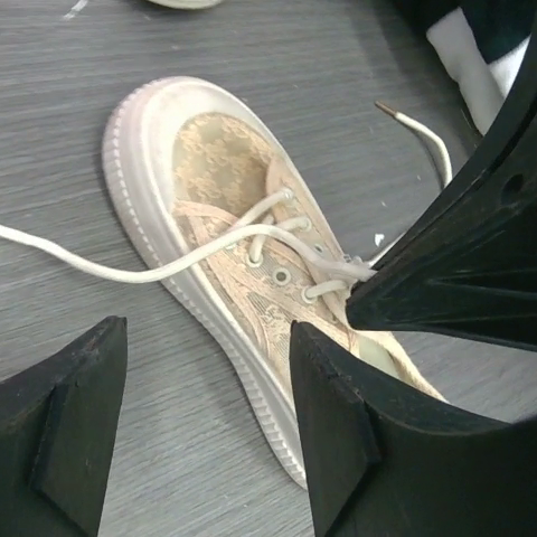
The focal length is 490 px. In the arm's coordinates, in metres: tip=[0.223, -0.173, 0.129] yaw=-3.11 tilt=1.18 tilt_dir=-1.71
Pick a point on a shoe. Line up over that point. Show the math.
Shoe: at (226, 226)
Where the gripper would land: (124, 360)
Offset right in the image ≈ 0.033 m
Offset up in the image ≈ 0.060 m
Image right, in the arm's axes = (cos(yaw), sin(yaw)) = (cos(-3.11), sin(-3.11)) = (-1.000, -0.032)
Image up, in the arm's axes = (-sin(yaw), cos(yaw)) = (0.032, -1.000)
Move = offset right · image right + offset up · image up = 0.033 · (-1.000, -0.032) + 0.060 · (0.032, -1.000) = (-0.031, -0.061) m
Target = tip + move = (0.223, -0.173) + (-0.031, -0.061) = (0.192, -0.234) m
Distance to move = √((-0.031)² + (-0.061)²) = 0.068 m
Lined up before moving (within 0.02 m)? 0.068 ≥ 0.02, so no
